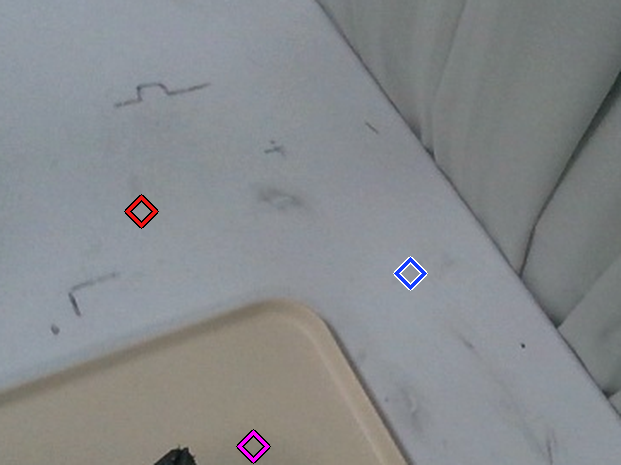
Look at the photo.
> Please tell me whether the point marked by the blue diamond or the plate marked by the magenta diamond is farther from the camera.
the point marked by the blue diamond
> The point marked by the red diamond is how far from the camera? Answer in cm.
46.6 centimeters
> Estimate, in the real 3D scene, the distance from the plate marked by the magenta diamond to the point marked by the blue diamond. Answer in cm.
16.9 centimeters
